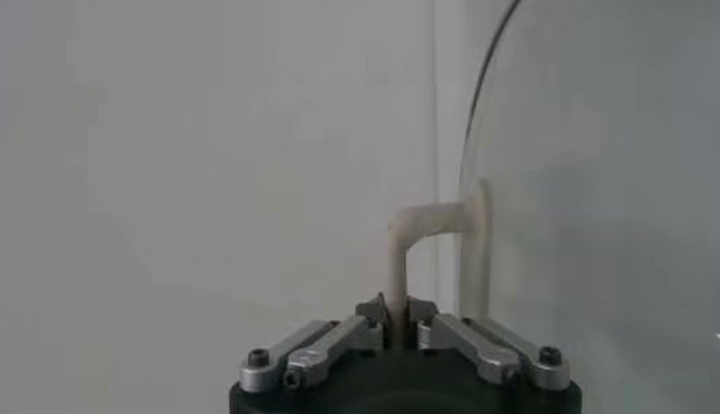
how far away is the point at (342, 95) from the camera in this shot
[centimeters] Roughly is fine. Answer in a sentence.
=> In this image, the depth of the point at (342, 95) is roughly 55 centimeters.
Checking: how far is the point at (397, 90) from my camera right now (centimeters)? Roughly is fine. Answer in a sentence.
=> The depth of the point at (397, 90) is 55 centimeters.
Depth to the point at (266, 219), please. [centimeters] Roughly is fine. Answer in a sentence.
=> Measured from the camera, the point at (266, 219) is 57 centimeters away.
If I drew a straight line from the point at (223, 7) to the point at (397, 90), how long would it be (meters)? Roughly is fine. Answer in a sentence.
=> A string stretched from the point at (223, 7) to the point at (397, 90) would measure 0.23 meters.
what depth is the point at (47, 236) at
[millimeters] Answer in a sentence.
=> The point at (47, 236) is at a depth of 546 millimeters.
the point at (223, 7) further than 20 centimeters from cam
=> yes
